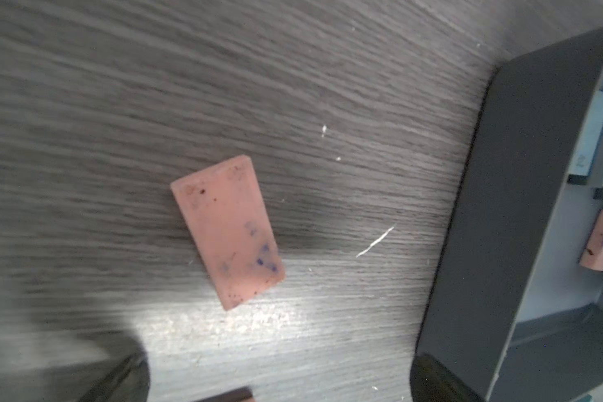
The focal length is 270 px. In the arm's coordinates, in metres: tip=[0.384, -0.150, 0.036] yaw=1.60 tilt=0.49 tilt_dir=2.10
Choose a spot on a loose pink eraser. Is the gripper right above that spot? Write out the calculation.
Loose pink eraser: pixel (227, 231)
Spot straight below the gripper: (253, 335)
Offset right in the picture ≈ -0.012 m
Offset up in the picture ≈ 0.047 m
Picture right, in the arm's axes = (cos(yaw), sin(yaw)) = (cos(1.60), sin(1.60)) = (-0.029, 1.000)
Picture up, in the arm's axes = (-sin(yaw), cos(yaw)) = (-1.000, -0.029)
Move = offset right × picture right + offset up × picture up = -0.012 × (-0.029, 1.000) + 0.047 × (-1.000, -0.029) = (-0.047, -0.013) m
Goal = tip + move = (0.384, -0.150) + (-0.047, -0.013) = (0.337, -0.163) m
Length of the move = √((-0.047)² + (-0.013)²) = 0.049 m
Lined up (within 0.02 m)? 0.049 ≥ 0.02, so no
